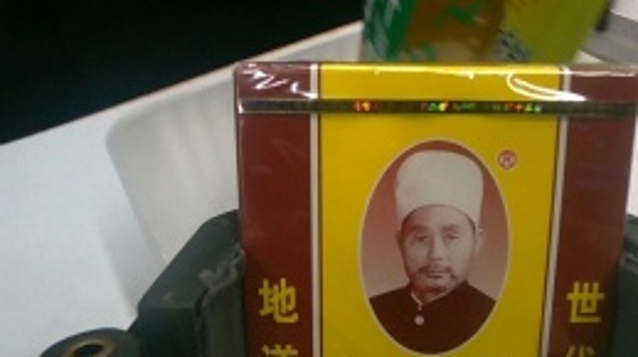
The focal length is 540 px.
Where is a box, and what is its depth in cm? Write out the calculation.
Location: (434, 173)
Endpoints: (245, 284), (614, 284)
Apparent size = 614 - 245 = 369 px
True size ≈ 5.8 cm
Depth = focal length * true size / apparent size = 540 * 5.8 / 369 = 8.5 cm
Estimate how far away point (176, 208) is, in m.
0.301
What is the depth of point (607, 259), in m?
0.083
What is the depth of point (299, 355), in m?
0.086
